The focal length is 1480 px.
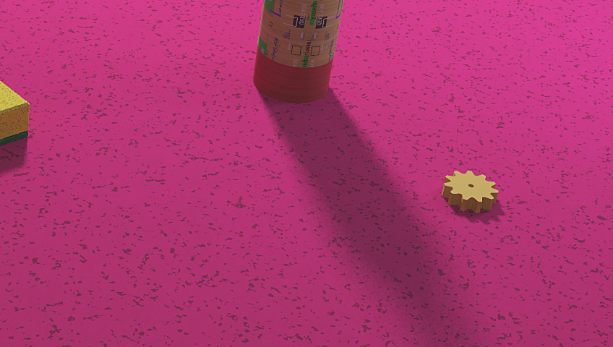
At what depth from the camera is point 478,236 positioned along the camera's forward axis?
51.18 inches

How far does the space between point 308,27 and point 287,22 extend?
20 mm

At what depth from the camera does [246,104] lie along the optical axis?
4.698 ft

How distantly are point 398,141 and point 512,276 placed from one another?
215 mm

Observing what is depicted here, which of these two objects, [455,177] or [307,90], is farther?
[307,90]

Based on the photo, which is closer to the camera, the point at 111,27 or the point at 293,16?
the point at 293,16

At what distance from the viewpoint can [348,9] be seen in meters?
1.63

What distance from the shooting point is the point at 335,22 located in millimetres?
1419

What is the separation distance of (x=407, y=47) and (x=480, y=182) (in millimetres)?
273

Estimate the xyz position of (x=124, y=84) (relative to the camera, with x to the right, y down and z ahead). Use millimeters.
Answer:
(-175, -85, 1430)

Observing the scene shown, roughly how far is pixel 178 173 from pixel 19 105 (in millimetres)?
152

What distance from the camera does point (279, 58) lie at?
1.42m

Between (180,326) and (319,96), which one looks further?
(319,96)

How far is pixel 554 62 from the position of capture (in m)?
1.60

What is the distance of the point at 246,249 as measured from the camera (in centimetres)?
123.5

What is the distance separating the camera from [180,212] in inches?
49.82

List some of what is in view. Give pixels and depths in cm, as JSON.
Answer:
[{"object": "gear", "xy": [469, 191], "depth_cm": 133.5}]

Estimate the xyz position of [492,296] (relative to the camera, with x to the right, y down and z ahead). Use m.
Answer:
(0.155, 0.102, 1.230)
